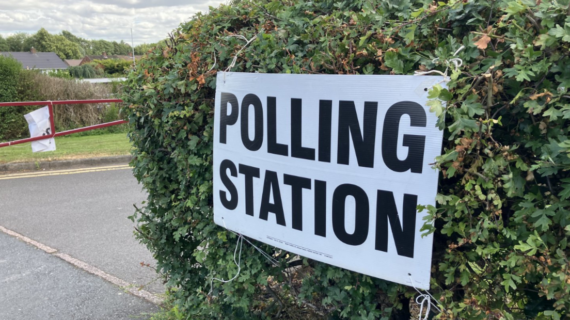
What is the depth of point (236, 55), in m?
2.473
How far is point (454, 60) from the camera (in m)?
1.673
